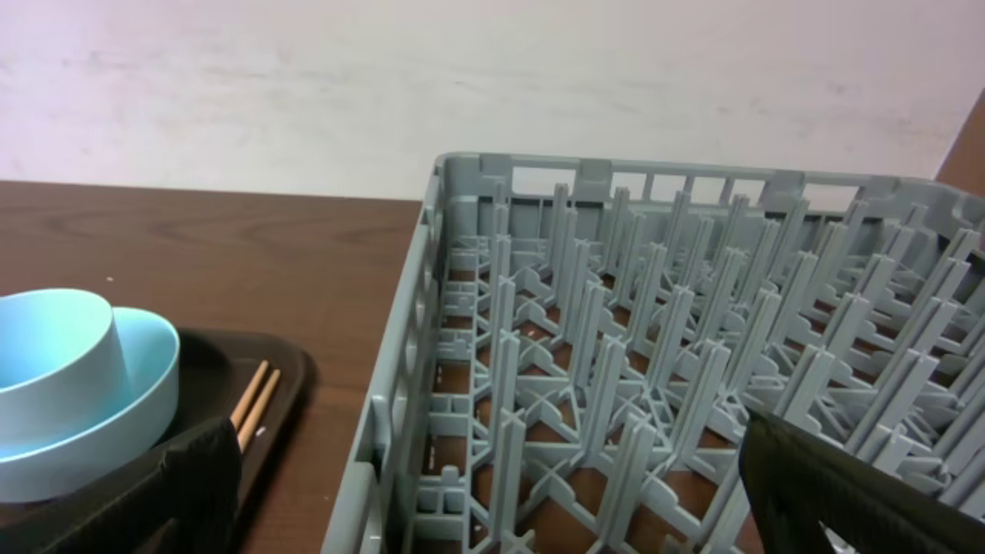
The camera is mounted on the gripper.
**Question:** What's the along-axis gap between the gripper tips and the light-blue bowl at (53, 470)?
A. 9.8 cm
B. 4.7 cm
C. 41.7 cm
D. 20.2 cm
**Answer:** A

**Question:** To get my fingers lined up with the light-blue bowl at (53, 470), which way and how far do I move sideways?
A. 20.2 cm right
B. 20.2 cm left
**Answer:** B

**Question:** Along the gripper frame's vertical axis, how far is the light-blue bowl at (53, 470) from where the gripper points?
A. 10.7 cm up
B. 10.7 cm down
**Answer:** B

